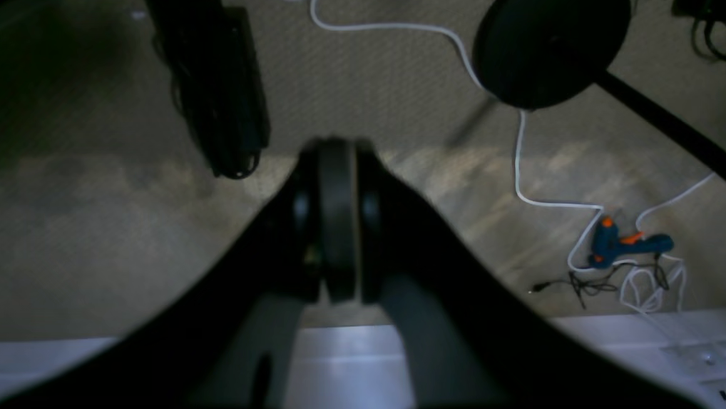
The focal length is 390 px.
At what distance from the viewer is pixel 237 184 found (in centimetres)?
71.1

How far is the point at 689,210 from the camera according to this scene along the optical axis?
0.905 m

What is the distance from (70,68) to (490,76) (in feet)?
2.038

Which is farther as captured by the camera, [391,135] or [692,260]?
[692,260]

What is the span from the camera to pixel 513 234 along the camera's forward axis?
2.925ft

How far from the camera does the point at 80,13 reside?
497mm

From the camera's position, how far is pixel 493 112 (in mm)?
675

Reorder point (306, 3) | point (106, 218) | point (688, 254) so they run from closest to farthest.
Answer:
point (306, 3) < point (106, 218) < point (688, 254)

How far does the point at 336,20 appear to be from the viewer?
0.542 metres

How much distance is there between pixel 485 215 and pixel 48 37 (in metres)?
0.804

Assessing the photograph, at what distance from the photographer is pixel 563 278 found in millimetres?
1032

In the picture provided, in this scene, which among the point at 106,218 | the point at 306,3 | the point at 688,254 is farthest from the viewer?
the point at 688,254

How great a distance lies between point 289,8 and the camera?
52.3 cm

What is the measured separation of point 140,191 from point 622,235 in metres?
1.049

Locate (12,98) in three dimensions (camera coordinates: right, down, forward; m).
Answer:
(-0.523, -0.159, 0.558)

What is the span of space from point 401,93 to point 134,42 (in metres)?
0.397

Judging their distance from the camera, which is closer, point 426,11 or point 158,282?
point 426,11

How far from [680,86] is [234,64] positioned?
0.741 meters

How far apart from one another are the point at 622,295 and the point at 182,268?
1.153 meters

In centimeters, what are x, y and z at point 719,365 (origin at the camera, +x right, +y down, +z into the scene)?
(98.2, 44.5, 110.4)

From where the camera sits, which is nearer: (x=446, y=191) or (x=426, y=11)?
(x=426, y=11)

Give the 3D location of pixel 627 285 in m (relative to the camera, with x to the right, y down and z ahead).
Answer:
(0.716, 0.218, 1.081)

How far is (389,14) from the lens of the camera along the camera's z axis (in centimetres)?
54.6
